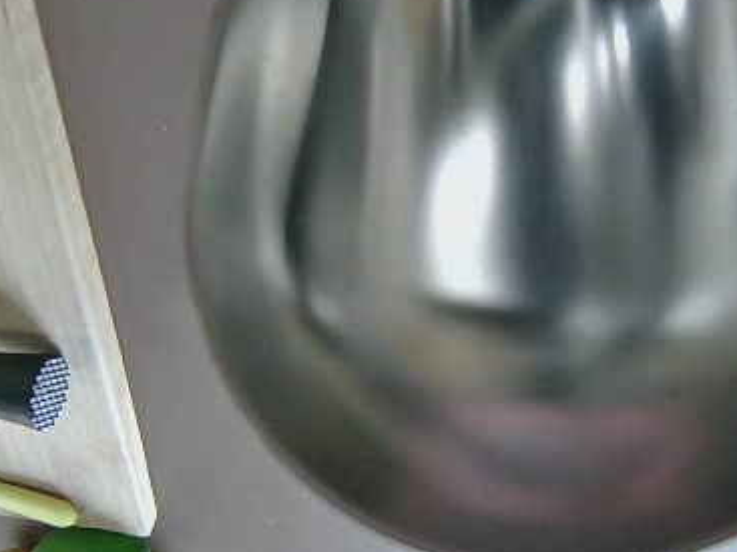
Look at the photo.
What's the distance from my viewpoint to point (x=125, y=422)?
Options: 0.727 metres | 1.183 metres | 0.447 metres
0.447 metres
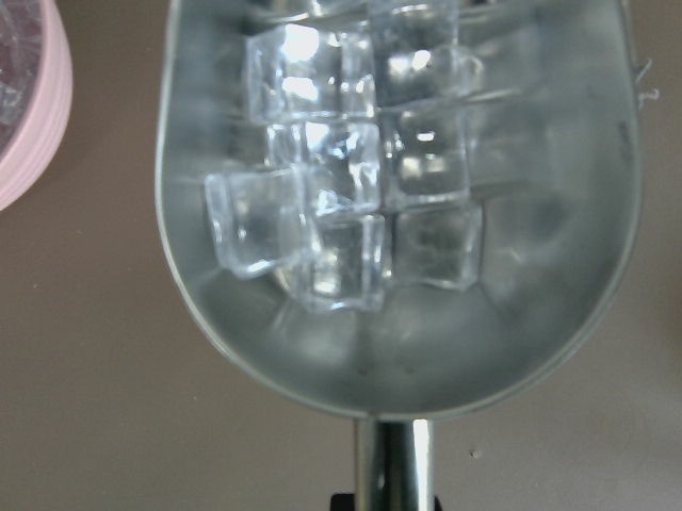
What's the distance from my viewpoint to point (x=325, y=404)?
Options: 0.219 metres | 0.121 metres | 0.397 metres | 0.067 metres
0.121 metres
